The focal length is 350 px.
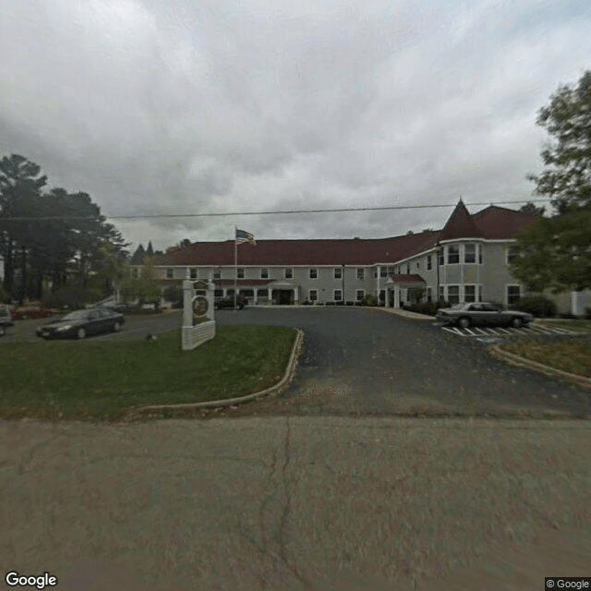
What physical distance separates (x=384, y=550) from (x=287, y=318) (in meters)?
22.4

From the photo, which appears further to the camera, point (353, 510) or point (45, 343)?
point (45, 343)

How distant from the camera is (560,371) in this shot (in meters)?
7.86

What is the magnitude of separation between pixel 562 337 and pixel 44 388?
17.6m

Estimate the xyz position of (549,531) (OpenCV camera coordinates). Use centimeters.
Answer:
(191, 177, 261)

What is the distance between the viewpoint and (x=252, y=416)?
5.39 meters

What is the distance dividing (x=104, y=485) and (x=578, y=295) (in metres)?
28.9

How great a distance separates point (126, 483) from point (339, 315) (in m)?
23.7

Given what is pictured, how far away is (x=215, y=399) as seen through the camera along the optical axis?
6.12 metres

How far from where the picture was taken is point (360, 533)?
2.61 m

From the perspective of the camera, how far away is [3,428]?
5035 millimetres

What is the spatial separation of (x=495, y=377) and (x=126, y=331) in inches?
624

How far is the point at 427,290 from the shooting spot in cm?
3059

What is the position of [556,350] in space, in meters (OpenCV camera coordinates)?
(7.94, 1.67, 10.59)

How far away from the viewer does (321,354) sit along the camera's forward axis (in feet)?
35.7

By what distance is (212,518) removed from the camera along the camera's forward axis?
2818mm

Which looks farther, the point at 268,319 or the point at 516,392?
the point at 268,319

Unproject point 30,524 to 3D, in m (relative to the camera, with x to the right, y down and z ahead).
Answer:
(-2.10, 1.81, 2.76)

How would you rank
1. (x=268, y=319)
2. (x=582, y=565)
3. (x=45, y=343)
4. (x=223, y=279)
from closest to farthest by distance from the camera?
(x=582, y=565)
(x=45, y=343)
(x=268, y=319)
(x=223, y=279)

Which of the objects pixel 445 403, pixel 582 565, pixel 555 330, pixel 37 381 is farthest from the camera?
pixel 555 330

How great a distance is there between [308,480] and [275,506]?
0.52 meters

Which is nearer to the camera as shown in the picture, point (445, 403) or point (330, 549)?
point (330, 549)

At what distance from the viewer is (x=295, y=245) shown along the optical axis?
51.2 meters
